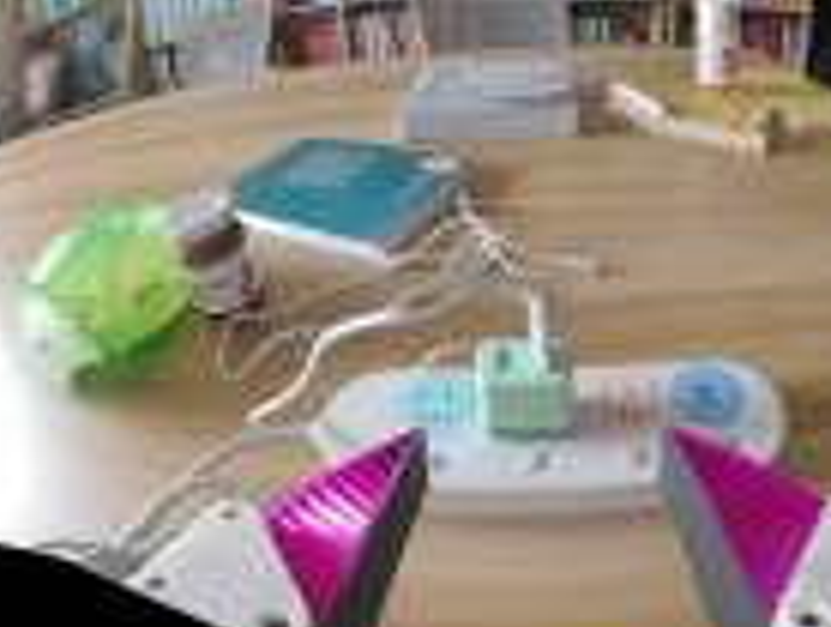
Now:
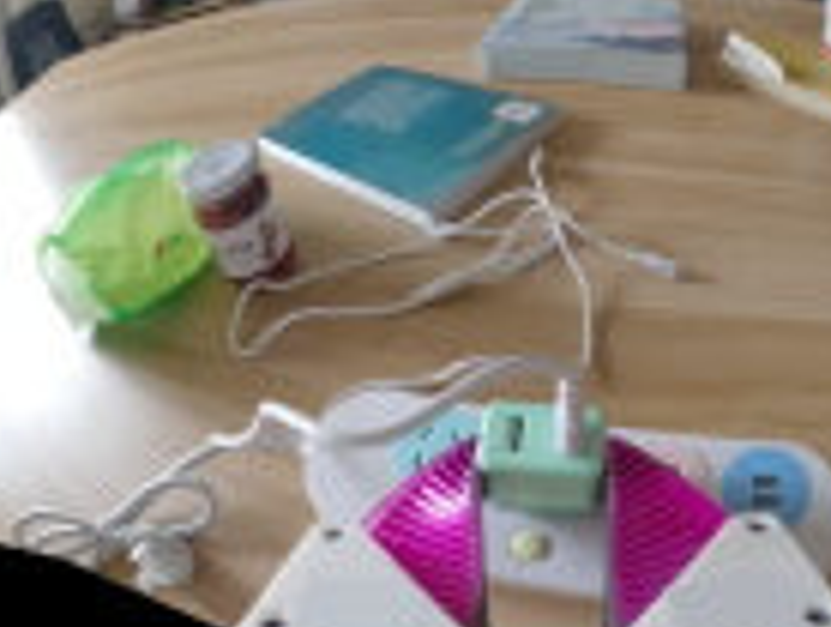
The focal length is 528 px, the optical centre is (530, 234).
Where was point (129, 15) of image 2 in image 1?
[39, 109]
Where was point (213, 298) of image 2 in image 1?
[192, 339]
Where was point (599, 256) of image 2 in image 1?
[531, 264]
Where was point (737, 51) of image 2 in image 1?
[621, 98]
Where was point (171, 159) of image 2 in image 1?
[144, 214]
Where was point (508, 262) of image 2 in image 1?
[456, 277]
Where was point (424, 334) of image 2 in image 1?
[396, 340]
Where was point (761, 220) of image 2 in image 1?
[659, 224]
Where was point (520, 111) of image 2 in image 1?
[442, 164]
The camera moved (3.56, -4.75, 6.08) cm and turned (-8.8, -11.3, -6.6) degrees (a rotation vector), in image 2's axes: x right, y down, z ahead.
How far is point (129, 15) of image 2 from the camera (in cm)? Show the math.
Same point in image 1: (39, 109)
Lens distortion: too large to triangulate
Estimated depth ≈ 190.1 cm
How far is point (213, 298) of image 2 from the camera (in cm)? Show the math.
Same point in image 1: (192, 339)
Lens distortion: too large to triangulate
Estimated depth ≈ 32.6 cm
